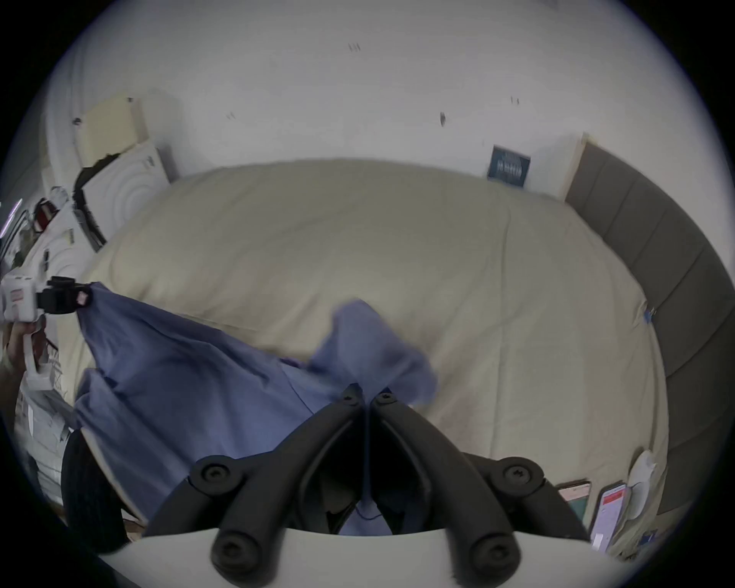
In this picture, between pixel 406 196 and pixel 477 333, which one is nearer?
pixel 477 333

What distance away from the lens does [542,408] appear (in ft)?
0.600

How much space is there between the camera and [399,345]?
239 millimetres

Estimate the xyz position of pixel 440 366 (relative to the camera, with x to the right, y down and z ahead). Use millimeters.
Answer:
(83, 82, 230)

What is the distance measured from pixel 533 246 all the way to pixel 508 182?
0.576 m

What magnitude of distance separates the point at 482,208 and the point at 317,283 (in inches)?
17.22

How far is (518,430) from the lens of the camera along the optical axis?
174 millimetres

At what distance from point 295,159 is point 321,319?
2.979ft

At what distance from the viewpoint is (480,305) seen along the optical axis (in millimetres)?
278

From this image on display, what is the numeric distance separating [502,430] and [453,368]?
9.6cm

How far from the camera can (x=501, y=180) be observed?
0.727m

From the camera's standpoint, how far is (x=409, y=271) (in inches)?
12.59

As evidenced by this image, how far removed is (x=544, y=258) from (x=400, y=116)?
71.8cm

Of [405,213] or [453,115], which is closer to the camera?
[405,213]

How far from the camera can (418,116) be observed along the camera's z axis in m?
0.628

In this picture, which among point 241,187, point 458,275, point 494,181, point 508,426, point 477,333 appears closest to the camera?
point 508,426

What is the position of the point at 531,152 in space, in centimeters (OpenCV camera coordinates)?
(66.4, -57.4, 58.8)

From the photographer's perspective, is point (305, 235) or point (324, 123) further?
point (324, 123)

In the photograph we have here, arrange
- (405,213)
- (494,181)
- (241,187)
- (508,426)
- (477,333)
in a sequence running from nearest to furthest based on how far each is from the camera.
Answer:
1. (508,426)
2. (477,333)
3. (405,213)
4. (241,187)
5. (494,181)

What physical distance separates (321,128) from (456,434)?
1.040m

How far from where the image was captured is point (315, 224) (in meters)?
0.408

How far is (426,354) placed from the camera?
23.9 centimetres

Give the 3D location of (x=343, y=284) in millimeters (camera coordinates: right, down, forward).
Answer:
(-35, -14, 305)
